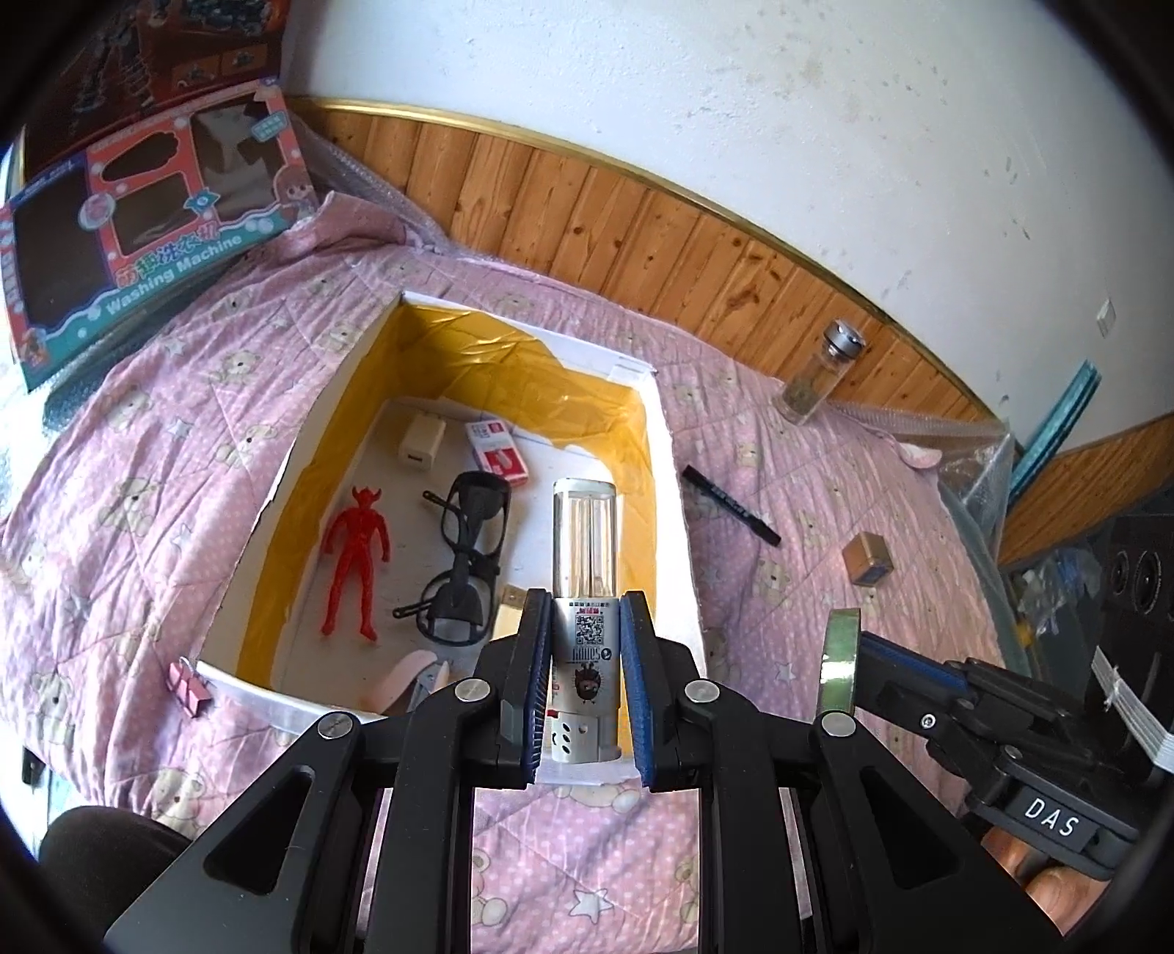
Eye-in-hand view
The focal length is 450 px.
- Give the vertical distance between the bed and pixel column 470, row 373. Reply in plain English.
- Relative to the bed, the height of pixel column 470, row 373 is 0.057 metres.
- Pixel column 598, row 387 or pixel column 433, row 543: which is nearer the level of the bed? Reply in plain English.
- The one that's lower is pixel column 433, row 543.
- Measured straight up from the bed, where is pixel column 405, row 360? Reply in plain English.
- Relative to the bed, the height of pixel column 405, row 360 is 0.054 metres.
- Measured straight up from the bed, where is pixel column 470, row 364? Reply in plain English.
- Relative to the bed, the height of pixel column 470, row 364 is 0.067 metres.
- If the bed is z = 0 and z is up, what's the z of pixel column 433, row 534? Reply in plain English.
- Relative to the bed, the height of pixel column 433, row 534 is 0.000 metres.
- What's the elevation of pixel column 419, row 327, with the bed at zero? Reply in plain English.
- Pixel column 419, row 327 is 0.091 metres above the bed.
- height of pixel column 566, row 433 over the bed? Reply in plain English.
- Relative to the bed, the height of pixel column 566, row 433 is 0.020 metres.
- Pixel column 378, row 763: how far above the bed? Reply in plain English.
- Measured up from the bed, pixel column 378, row 763 is at 0.208 metres.
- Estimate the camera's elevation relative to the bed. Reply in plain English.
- The lens's height over the bed is 0.296 metres.
